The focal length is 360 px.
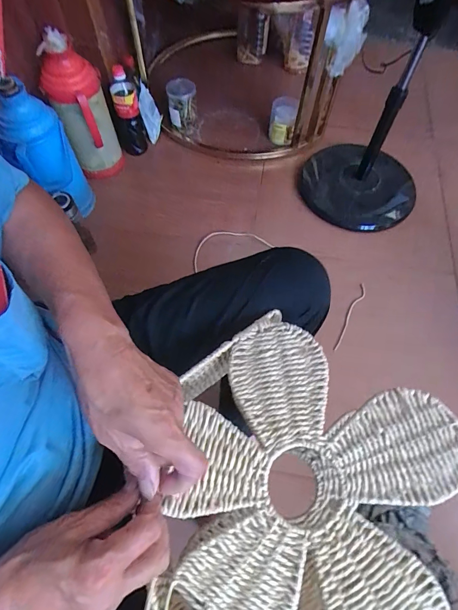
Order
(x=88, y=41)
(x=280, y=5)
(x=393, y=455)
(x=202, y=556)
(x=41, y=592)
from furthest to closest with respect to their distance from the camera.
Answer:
(x=88, y=41)
(x=280, y=5)
(x=393, y=455)
(x=202, y=556)
(x=41, y=592)

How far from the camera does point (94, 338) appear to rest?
1.008 ft

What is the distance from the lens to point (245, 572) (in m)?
0.327

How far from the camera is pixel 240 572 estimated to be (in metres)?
0.327

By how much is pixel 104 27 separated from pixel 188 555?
1150mm

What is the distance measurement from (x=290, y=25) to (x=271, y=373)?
3.781ft

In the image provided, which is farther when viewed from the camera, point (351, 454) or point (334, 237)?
point (334, 237)

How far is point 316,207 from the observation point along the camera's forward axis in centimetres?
115.6

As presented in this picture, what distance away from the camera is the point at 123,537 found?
284 millimetres

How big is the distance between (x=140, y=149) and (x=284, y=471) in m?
1.014

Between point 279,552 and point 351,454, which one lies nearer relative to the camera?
point 279,552

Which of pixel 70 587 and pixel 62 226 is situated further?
pixel 62 226

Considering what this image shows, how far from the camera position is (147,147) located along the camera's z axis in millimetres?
1159

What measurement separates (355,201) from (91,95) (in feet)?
2.667

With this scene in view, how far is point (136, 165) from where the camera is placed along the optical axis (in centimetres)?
116.2

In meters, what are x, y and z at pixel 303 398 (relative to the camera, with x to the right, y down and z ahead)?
(0.083, 0.104, 0.397)

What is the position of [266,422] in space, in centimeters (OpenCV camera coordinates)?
(4.1, 12.8, 38.7)

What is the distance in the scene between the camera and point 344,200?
3.743 feet

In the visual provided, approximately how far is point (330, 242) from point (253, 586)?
86.5 centimetres

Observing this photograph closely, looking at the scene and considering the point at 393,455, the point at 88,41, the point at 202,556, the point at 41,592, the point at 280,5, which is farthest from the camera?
the point at 88,41

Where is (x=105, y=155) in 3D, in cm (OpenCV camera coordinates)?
(-37.2, -44.8, 106.9)

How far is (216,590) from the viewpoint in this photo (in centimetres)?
32.0

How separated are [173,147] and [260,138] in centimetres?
29.4
